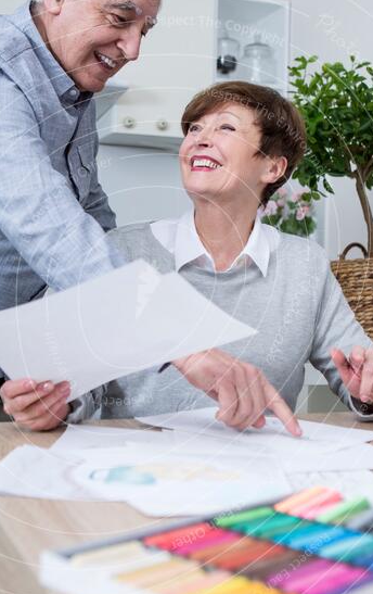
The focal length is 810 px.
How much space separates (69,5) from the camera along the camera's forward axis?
1.03m

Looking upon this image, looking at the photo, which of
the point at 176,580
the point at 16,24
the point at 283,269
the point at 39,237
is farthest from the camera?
the point at 283,269

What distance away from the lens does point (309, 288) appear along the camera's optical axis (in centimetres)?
126

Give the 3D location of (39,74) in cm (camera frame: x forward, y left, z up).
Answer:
(103, 19, 28)

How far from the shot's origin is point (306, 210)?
185 cm

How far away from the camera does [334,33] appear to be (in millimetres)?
2200

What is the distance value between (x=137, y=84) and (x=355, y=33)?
61cm

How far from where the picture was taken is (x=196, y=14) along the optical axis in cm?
232

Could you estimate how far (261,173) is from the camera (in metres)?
1.34

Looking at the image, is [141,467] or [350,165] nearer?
[141,467]

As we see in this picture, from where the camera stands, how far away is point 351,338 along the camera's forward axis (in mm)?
1236

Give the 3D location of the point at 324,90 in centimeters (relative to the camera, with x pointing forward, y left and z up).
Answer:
(168, -28, 42)

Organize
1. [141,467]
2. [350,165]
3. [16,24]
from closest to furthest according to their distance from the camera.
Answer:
[141,467], [16,24], [350,165]

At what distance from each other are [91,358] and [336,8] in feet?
5.62

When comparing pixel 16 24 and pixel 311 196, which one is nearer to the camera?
pixel 16 24

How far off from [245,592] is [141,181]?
7.42 feet

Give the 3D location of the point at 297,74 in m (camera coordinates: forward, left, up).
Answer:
(1.76, -0.24, 0.47)

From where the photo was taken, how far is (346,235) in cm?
214

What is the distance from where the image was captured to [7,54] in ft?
3.22

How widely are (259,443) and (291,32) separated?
6.33ft

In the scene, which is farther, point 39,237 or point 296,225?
point 296,225

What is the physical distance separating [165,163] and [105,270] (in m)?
1.85

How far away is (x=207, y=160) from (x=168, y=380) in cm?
37
